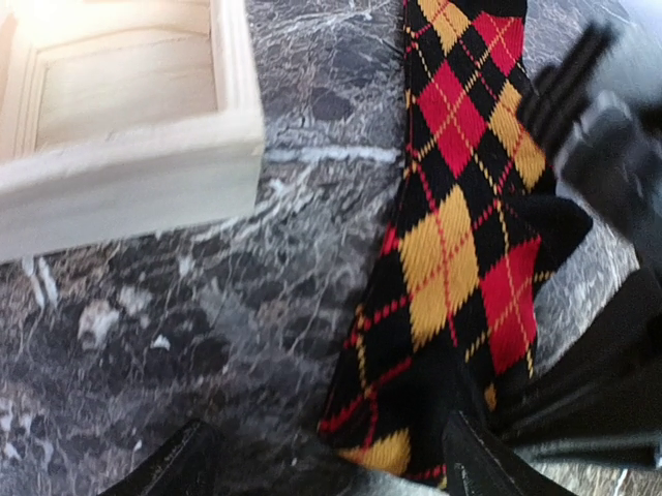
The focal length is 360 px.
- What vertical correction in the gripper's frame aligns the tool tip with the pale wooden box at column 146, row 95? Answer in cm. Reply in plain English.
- Move the gripper 9.3 centimetres up.
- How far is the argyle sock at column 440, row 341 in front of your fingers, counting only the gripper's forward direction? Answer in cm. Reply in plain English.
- Roughly 2.8 centimetres ahead of the tips.
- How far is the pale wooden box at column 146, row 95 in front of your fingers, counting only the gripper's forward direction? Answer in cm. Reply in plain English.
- Roughly 5.9 centimetres ahead of the tips.
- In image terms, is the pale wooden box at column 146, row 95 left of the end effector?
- Yes
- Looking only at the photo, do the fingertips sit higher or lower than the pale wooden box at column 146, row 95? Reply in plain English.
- The fingertips are lower in the photo.
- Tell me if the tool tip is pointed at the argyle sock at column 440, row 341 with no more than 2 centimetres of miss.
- No
